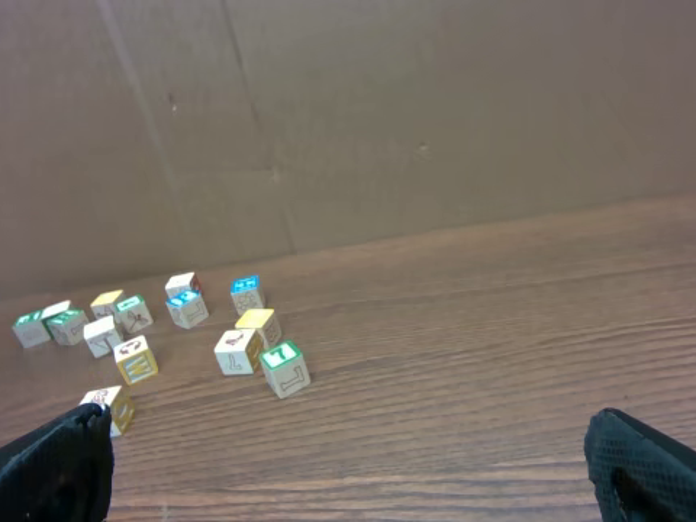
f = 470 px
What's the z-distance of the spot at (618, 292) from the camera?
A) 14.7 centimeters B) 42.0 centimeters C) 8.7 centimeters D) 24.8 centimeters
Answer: B)
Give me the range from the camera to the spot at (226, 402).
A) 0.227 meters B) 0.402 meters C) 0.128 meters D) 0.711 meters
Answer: B)
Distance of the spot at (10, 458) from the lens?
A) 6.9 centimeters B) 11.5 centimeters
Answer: A)
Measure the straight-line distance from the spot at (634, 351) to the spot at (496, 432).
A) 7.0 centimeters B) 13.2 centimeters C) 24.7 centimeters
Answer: B)
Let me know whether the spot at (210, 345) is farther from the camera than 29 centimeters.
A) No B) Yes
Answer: B)
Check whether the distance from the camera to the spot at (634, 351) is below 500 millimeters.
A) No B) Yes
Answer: B)
